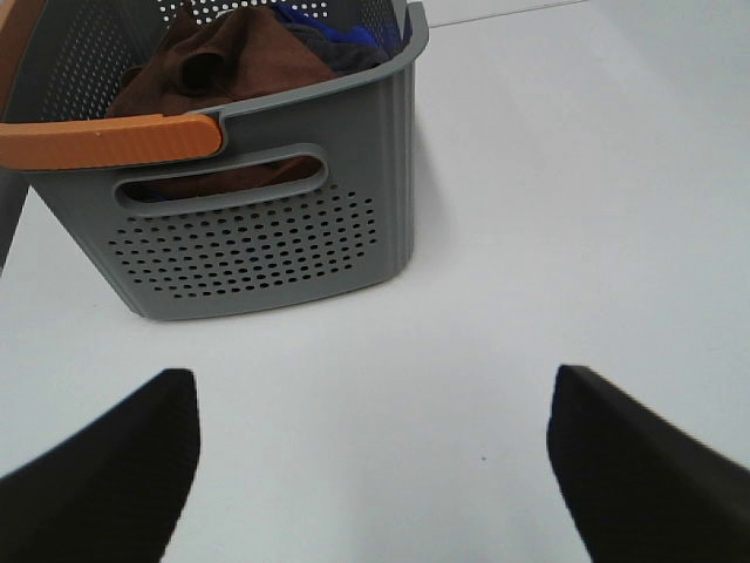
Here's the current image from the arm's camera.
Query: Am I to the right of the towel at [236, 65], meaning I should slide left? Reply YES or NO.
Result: YES
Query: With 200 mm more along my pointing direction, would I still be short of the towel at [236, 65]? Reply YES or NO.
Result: YES
